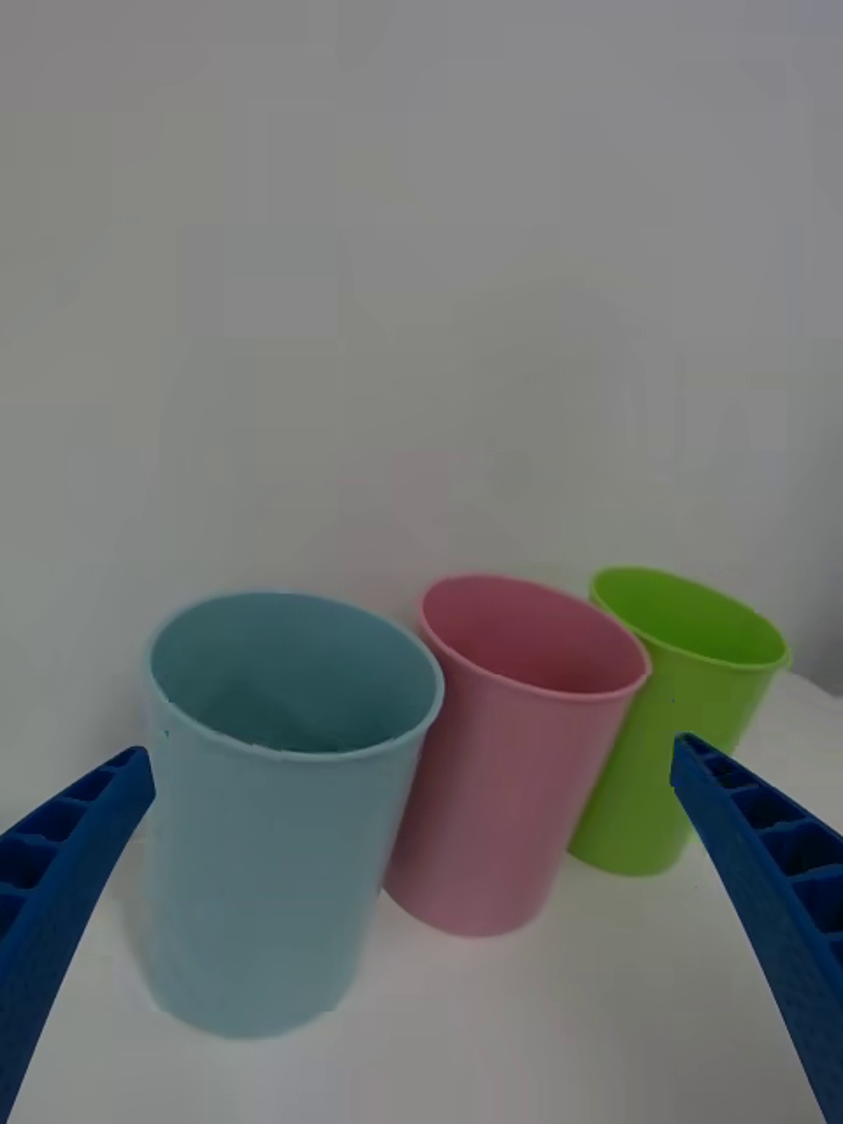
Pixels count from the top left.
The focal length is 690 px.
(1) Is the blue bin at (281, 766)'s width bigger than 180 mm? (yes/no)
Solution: no
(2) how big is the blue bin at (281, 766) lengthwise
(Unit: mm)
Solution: roughly 263 mm
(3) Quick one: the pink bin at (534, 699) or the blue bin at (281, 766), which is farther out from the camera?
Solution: the pink bin
